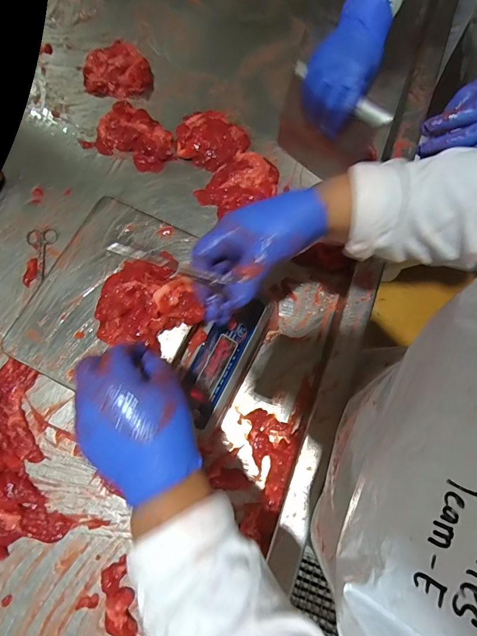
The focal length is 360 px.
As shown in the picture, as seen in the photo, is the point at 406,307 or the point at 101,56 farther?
the point at 406,307

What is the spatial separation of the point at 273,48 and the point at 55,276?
584 millimetres

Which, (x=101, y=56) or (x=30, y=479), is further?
(x=101, y=56)

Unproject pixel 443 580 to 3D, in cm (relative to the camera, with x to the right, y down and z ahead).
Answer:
(8.8, 11.3, 15.6)

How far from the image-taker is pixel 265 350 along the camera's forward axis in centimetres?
52.6

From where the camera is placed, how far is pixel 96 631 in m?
0.45

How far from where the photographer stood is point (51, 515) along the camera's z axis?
48.3 centimetres

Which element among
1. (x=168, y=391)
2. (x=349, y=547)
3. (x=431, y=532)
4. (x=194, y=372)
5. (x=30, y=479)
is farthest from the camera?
(x=30, y=479)

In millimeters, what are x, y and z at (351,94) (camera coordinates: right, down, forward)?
(148, -291, 473)

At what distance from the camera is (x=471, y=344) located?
0.22 m

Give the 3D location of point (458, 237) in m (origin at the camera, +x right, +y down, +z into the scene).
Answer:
(0.203, -0.074, 0.334)

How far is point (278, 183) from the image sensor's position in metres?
0.60

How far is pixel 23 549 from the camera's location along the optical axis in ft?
1.55

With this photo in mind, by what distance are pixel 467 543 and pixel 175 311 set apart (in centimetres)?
31.4

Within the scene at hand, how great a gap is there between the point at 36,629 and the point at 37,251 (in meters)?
0.52

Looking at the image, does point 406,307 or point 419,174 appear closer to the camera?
point 419,174

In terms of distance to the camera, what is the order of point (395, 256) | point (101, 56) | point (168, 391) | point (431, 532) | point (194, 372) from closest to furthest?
point (431, 532) → point (168, 391) → point (395, 256) → point (194, 372) → point (101, 56)

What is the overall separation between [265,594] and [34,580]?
383mm

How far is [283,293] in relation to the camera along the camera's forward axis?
0.56 m

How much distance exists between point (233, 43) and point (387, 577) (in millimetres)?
836

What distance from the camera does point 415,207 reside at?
32.8 centimetres

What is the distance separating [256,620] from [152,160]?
0.62 metres

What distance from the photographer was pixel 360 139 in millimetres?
581
